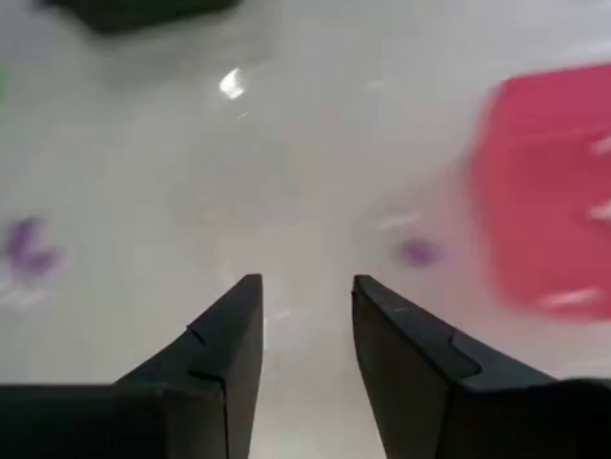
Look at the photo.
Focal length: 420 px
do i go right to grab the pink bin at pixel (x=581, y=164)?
Yep.
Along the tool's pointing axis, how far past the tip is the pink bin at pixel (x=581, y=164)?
Approximately 16.4 cm.
